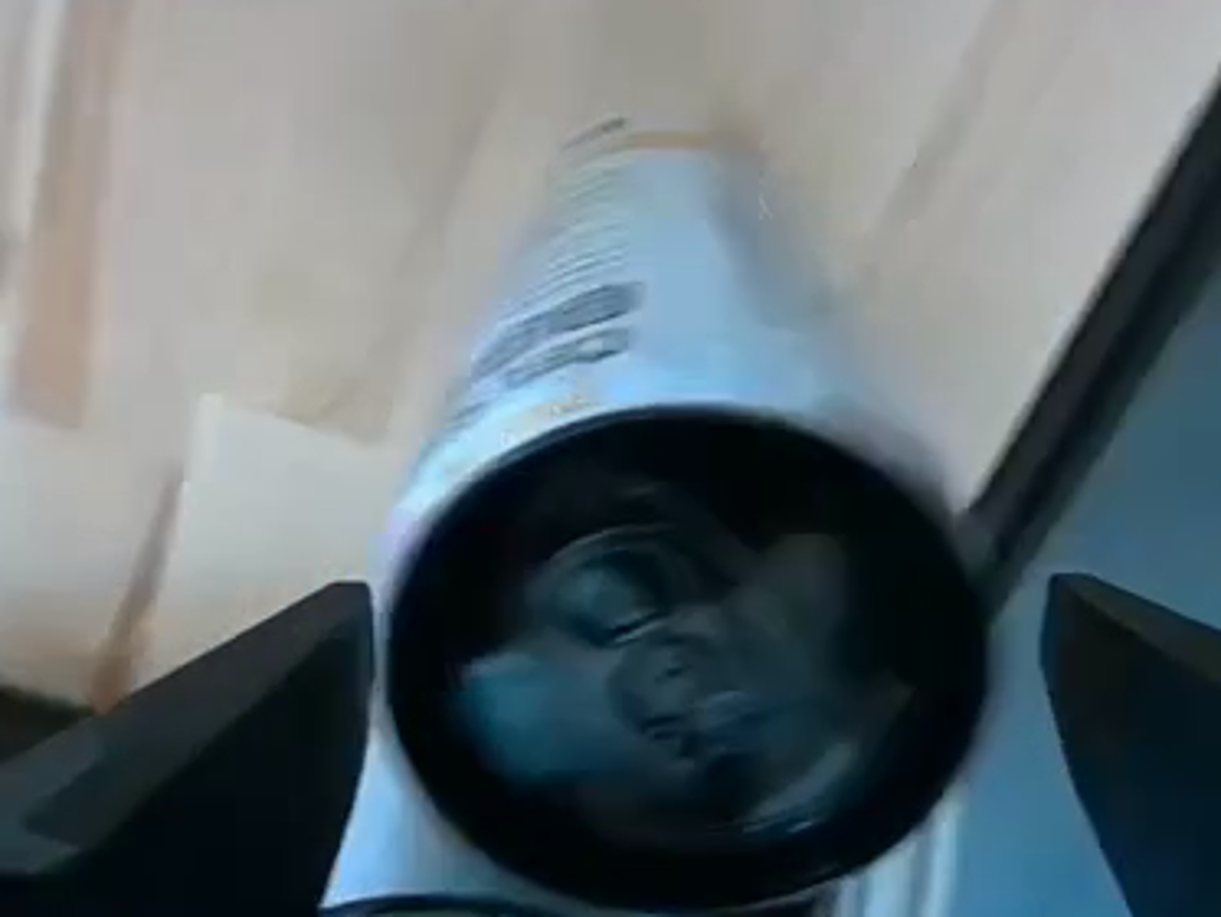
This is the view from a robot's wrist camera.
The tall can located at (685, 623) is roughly 5.8 centimeters across.
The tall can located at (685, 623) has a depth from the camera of 10.4 centimeters.
